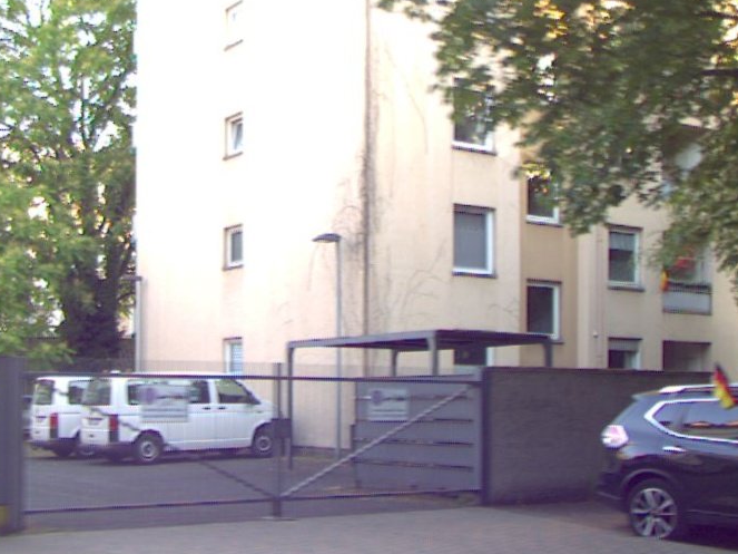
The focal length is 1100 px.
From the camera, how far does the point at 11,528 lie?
1031 centimetres

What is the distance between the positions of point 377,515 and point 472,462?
2424 millimetres

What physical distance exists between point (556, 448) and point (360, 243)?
31.6 feet

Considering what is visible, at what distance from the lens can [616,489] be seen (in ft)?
41.7

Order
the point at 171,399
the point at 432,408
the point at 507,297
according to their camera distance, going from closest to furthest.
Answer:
the point at 171,399, the point at 432,408, the point at 507,297

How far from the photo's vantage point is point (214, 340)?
2876 centimetres

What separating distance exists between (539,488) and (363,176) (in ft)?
35.0

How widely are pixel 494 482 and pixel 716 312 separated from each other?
18.8m

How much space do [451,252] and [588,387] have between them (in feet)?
34.6

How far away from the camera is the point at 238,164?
28178 mm

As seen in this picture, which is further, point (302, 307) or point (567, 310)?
point (567, 310)

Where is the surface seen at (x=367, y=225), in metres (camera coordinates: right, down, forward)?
(-0.09, -1.05, 24.40)

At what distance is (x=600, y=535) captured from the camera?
1155cm

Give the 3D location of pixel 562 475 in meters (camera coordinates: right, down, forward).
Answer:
(2.64, 2.66, 15.58)

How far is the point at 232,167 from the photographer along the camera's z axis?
93.4 ft

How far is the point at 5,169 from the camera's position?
113ft

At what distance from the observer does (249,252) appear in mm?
27535

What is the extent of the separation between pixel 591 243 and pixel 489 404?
48.2 feet

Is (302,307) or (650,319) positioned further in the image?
(650,319)

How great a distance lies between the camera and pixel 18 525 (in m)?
10.5

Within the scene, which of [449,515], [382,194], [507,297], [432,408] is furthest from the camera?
[507,297]

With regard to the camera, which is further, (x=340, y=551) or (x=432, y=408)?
(x=432, y=408)

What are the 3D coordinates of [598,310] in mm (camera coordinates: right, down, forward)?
(5661, 870, 28845)
